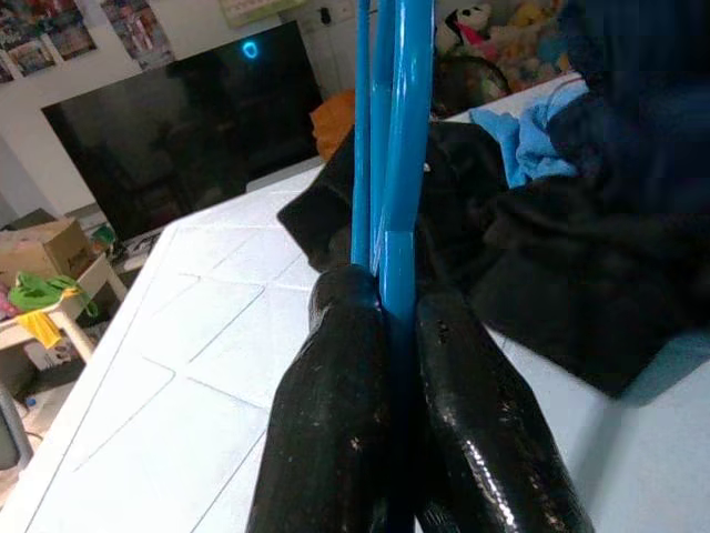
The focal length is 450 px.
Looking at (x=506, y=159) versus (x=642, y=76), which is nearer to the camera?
(x=642, y=76)

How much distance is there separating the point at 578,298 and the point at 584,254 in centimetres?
2.4

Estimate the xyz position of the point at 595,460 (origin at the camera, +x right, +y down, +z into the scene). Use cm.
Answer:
(9.0, 7.5, 17.1)

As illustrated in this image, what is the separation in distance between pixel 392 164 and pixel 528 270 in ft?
0.63

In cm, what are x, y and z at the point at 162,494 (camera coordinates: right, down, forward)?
(-10.5, 12.3, 23.9)

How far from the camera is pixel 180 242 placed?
59.6 centimetres

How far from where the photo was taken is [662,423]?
0.573ft

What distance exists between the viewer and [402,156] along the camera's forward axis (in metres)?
0.08

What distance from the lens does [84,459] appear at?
284mm

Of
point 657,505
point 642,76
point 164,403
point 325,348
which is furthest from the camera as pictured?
point 164,403

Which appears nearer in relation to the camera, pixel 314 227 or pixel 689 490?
pixel 689 490

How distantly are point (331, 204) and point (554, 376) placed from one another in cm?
19.8

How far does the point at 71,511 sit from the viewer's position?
0.25 m

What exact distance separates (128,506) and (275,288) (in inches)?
7.41

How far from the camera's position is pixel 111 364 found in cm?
37.6

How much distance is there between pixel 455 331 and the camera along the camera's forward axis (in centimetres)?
7.0

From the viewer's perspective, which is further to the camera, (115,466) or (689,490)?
(115,466)

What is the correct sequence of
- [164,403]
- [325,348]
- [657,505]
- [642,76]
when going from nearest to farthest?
1. [325,348]
2. [657,505]
3. [642,76]
4. [164,403]

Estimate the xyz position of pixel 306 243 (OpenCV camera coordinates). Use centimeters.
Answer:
(-4.1, -1.6, 35.2)

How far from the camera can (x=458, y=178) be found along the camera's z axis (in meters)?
0.32

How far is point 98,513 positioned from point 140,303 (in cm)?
25.5

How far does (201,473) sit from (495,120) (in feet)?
1.10

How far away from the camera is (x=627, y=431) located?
0.577 feet
